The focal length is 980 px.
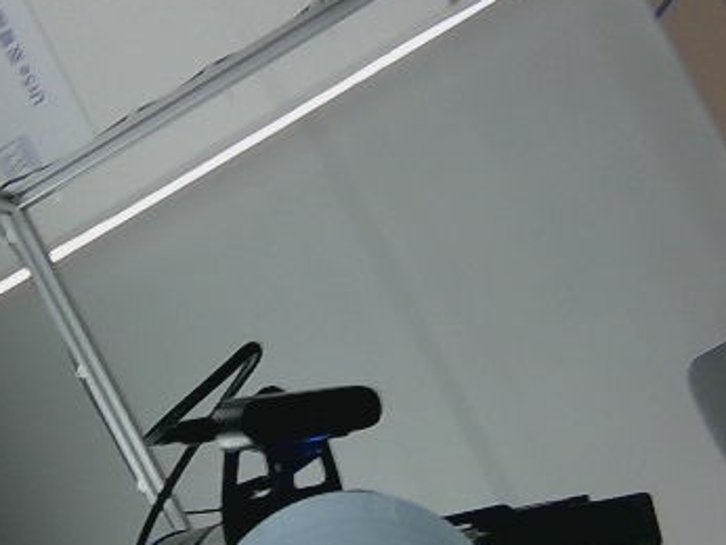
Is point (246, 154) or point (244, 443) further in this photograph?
point (246, 154)

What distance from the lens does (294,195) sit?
2.62 metres

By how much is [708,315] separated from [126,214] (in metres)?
1.54

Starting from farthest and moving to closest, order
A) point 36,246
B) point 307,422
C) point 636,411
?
point 636,411 → point 36,246 → point 307,422

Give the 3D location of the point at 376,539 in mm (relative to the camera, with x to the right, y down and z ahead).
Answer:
(2, 46, 167)

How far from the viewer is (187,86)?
1.42 meters

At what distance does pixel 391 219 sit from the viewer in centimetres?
259.1

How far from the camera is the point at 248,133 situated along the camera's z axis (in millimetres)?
2631

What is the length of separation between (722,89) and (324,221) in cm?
146.0

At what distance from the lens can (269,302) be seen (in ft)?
8.58

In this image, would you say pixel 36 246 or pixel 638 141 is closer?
pixel 36 246

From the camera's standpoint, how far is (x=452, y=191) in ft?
8.46

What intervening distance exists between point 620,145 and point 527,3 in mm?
431

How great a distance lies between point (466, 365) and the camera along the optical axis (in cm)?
255.3

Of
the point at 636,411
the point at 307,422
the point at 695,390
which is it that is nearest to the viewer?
the point at 307,422

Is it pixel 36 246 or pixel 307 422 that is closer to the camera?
pixel 307 422

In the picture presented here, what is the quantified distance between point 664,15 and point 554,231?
4.091 feet

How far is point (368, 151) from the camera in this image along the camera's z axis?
102.56 inches

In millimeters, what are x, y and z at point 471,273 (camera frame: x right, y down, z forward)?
(278, 4, 2562)

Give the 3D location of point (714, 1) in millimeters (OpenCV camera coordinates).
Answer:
(390, -301, 1146)

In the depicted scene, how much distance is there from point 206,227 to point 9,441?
2.676 feet

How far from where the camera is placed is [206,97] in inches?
56.32

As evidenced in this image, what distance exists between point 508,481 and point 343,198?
2.818ft
